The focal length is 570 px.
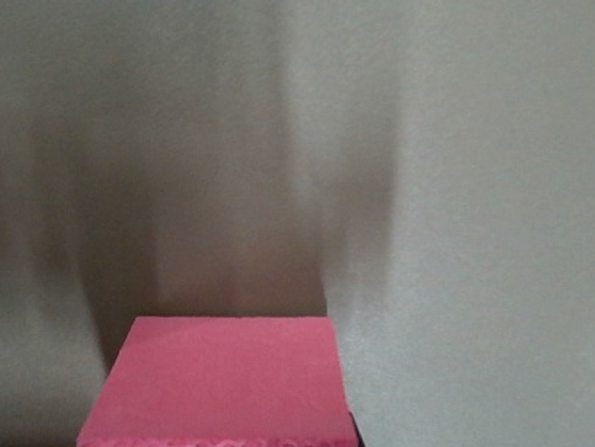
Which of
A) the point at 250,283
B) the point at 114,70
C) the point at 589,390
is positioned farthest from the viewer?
the point at 589,390

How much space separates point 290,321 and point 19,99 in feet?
0.322

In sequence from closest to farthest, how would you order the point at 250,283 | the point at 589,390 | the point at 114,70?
the point at 114,70, the point at 250,283, the point at 589,390

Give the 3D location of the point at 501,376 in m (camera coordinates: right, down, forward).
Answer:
(0.066, 0.050, 0.187)

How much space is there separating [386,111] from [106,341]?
0.355 ft

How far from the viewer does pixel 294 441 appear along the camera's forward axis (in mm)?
115

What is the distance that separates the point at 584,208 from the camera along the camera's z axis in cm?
17.2

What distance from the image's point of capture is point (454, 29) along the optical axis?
0.154m

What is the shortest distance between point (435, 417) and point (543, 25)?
124mm

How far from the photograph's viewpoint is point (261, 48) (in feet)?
0.494

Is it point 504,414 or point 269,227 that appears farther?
point 504,414

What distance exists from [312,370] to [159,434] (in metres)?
0.043

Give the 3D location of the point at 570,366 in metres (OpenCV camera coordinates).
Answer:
(0.089, 0.047, 0.188)

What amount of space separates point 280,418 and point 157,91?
0.296 feet

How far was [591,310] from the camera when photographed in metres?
0.182

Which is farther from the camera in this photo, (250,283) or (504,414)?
(504,414)

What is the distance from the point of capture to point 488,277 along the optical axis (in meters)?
0.176

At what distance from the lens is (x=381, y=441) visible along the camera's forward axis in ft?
0.626

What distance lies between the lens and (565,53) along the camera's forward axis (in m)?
0.158

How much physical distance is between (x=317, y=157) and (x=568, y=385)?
11.5cm

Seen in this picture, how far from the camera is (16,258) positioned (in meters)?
0.161

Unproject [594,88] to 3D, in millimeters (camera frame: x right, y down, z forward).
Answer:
(82, -37, 161)
